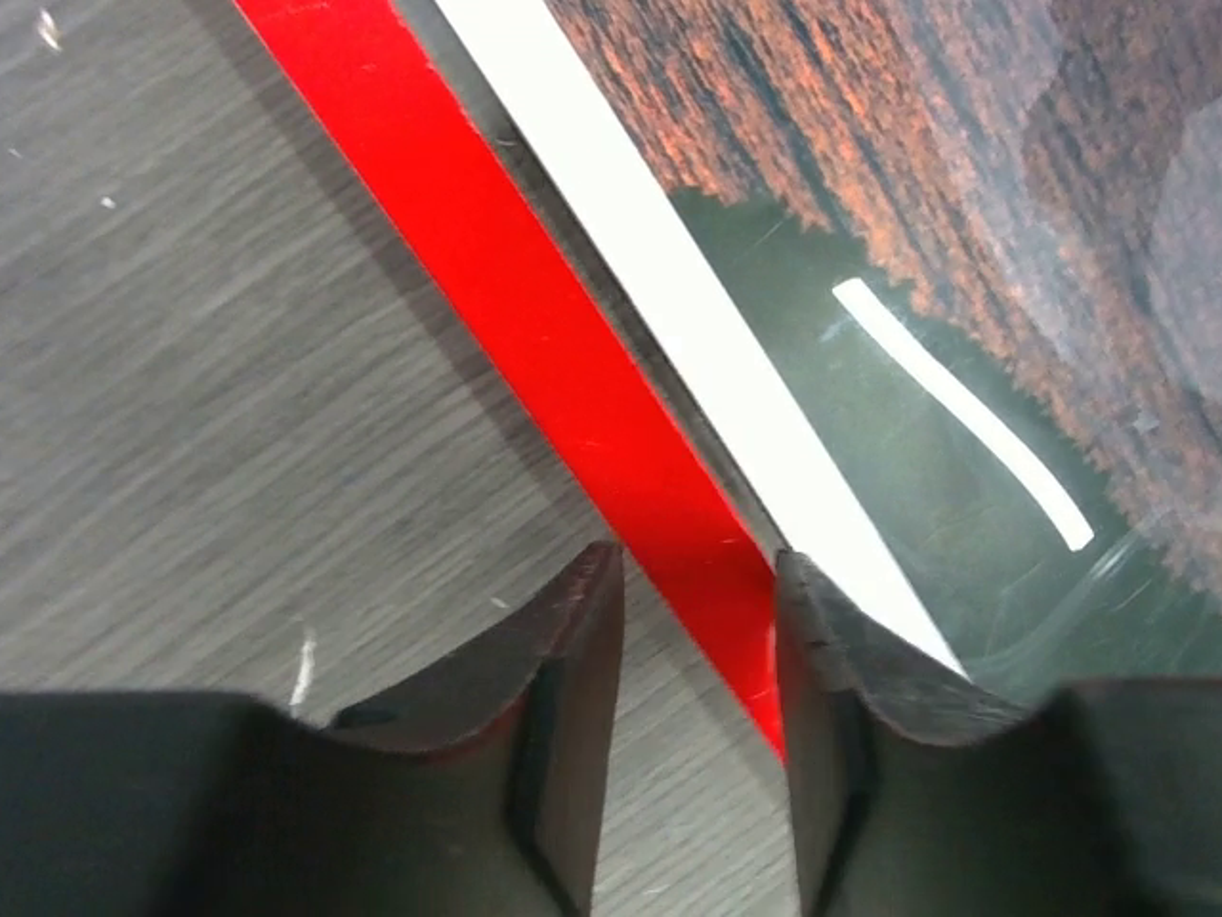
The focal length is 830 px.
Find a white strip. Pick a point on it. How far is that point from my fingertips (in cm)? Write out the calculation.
Where the fingertips would meet: pixel (694, 563), depth ≈ 14.9 cm
White strip: pixel (520, 48), depth ≈ 14.6 cm
Ahead = object depth − fingertip depth = 14.6 − 14.9 = -0.3 cm
Right of the fingertips ≈ -3.1 cm
Down from the fingertips ≈ -9.2 cm
Total distance = √(ahead² + right² + down²) = √((-0.3)² + (-3.1)² + (-9.2)²) = 9.7 cm
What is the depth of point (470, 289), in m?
0.136
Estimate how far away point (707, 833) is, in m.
0.181
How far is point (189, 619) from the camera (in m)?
0.154
